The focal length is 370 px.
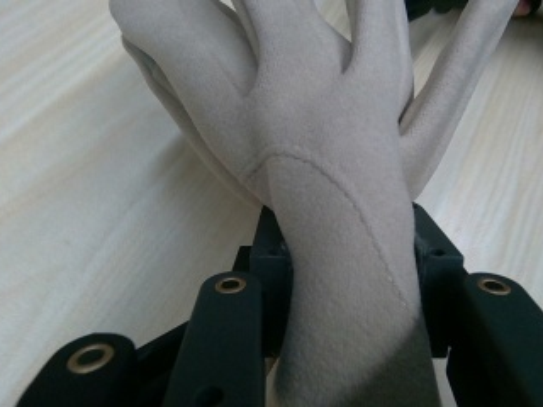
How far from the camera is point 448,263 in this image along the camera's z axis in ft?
0.25

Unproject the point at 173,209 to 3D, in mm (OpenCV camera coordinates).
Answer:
(-42, 3, 167)

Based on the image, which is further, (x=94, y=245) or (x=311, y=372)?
(x=94, y=245)

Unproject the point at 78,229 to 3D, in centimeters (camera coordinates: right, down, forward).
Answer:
(-7.8, 1.1, 15.8)

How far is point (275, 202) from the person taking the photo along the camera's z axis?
0.09m

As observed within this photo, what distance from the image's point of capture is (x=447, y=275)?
0.253ft

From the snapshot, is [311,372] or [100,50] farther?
[100,50]

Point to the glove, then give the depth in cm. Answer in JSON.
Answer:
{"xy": [321, 170], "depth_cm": 8.5}

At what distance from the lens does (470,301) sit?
6.6 centimetres

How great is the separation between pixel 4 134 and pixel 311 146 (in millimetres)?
148

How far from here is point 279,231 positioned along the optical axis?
9.0cm

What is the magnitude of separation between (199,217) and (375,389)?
11.6cm

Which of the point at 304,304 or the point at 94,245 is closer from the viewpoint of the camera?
the point at 304,304

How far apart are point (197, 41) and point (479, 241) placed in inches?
6.53

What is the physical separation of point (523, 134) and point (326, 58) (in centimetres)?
18.6

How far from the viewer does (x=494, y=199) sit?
0.642 ft

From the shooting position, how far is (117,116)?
0.589ft

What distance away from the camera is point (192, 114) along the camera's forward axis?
108mm
